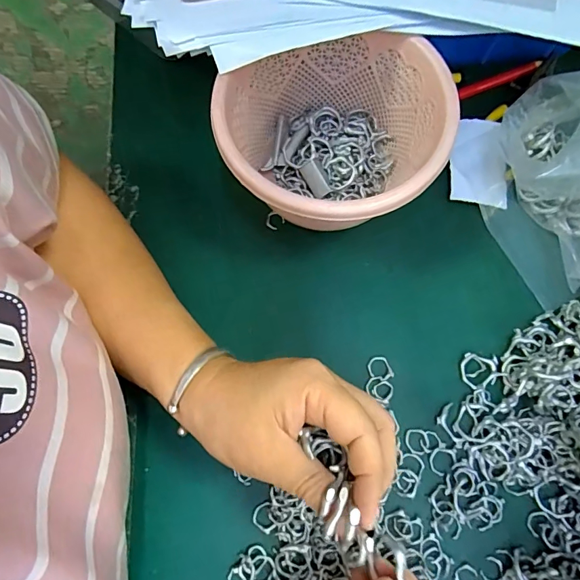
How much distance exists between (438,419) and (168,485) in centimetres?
18.8

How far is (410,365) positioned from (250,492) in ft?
0.46

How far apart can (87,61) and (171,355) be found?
4.880ft

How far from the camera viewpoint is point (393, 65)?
0.29m

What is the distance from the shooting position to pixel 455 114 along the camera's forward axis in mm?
256

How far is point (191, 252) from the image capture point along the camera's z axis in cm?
33.2

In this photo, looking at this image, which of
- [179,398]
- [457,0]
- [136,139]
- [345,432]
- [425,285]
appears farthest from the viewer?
[136,139]

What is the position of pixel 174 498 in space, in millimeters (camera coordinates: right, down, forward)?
(-77, 138, 282)

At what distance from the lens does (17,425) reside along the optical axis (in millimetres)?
162

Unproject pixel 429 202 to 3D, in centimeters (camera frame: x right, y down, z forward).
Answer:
(10.9, -6.9, 33.2)

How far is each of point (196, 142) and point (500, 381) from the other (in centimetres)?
30.3

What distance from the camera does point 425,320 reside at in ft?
1.03

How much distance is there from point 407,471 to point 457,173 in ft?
0.74

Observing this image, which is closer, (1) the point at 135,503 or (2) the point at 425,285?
(1) the point at 135,503

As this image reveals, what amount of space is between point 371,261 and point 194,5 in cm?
20.8

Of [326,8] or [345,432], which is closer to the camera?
[345,432]

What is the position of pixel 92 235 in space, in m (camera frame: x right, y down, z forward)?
(-0.122, -0.034, 0.261)

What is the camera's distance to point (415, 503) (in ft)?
0.92

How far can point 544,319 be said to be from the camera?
1.019 ft

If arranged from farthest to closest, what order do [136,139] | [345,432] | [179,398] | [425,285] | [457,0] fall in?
[136,139] > [425,285] > [457,0] > [179,398] > [345,432]

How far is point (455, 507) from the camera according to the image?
0.896 feet

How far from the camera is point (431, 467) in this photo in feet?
0.93

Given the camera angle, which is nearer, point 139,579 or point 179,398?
point 179,398
